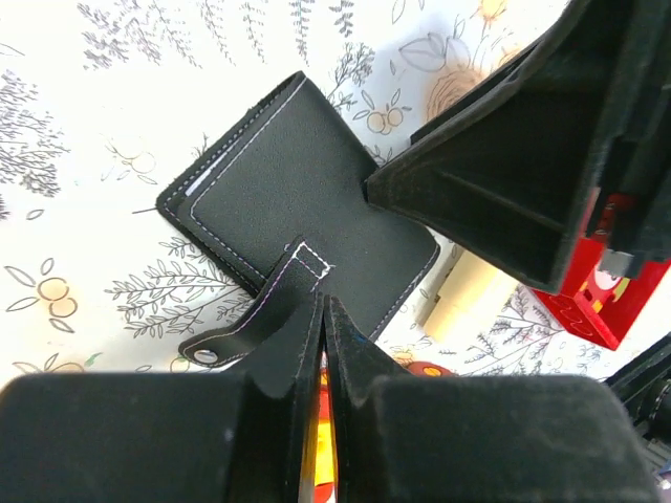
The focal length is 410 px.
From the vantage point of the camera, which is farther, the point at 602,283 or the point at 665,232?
the point at 602,283

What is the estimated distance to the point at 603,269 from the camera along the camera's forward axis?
4.78 inches

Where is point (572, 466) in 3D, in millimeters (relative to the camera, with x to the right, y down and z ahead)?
(18, 16, 30)

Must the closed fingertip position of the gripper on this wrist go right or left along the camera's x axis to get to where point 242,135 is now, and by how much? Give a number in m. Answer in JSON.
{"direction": "left", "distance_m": 0.031}

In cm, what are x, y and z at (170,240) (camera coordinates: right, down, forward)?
(-6.4, -0.6, 16.6)

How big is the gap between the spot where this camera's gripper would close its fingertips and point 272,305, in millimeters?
26

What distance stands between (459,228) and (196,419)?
5.19 inches

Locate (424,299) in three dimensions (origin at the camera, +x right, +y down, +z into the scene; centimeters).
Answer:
(5.3, 2.4, 22.5)

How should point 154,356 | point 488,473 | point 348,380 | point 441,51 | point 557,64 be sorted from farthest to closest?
point 441,51
point 154,356
point 557,64
point 348,380
point 488,473

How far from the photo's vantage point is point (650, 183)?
0.117 m

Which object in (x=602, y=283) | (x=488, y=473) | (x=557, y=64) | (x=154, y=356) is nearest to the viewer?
(x=488, y=473)

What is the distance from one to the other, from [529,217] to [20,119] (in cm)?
17.0

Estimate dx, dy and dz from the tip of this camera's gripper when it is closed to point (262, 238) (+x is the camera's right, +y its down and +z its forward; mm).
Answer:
(-23, -25, 10)

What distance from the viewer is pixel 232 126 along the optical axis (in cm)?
16.5

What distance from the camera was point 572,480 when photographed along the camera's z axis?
29 millimetres

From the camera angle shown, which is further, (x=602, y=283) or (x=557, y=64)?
(x=602, y=283)

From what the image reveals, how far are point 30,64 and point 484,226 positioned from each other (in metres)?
0.164

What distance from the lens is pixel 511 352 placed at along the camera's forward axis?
26.5 centimetres

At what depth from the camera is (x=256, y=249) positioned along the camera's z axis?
0.159 meters

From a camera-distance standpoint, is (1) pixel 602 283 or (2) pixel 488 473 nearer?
(2) pixel 488 473

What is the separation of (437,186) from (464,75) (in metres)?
0.090

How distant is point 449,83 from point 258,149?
4.21 inches

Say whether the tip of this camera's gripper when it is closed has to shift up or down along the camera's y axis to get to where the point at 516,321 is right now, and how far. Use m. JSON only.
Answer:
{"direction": "down", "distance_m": 0.024}

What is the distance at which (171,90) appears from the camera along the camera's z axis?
0.503ft

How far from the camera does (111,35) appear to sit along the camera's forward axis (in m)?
0.142

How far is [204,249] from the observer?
6.65 inches
